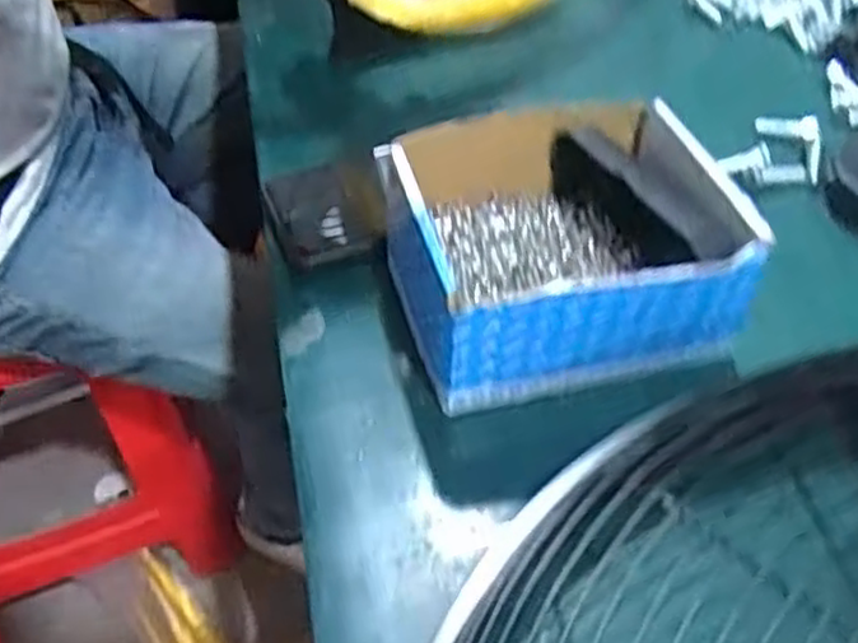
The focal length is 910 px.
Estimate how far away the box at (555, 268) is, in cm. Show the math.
Endpoints: (393, 281), (752, 200)
Real size ≈ 16.7 cm
Size in the image = √((752 - 393)² + (281 - 200)²) = 368 px
Distance from the camera = focal length × real size / size in the image = 910 × 16.7 / 368 = 41.3 cm
